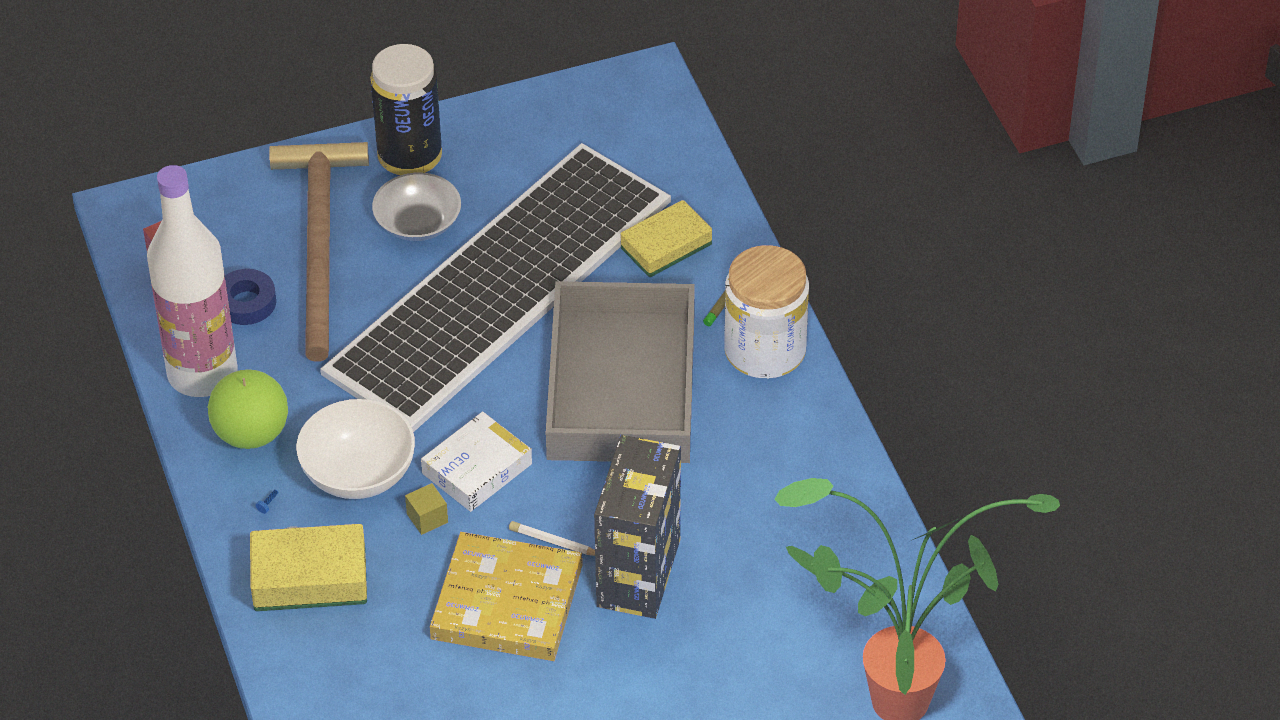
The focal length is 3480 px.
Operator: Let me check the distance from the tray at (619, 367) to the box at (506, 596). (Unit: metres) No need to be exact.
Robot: 0.3
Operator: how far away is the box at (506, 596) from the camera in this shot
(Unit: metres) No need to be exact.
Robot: 3.5
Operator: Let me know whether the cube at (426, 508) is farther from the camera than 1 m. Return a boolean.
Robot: True
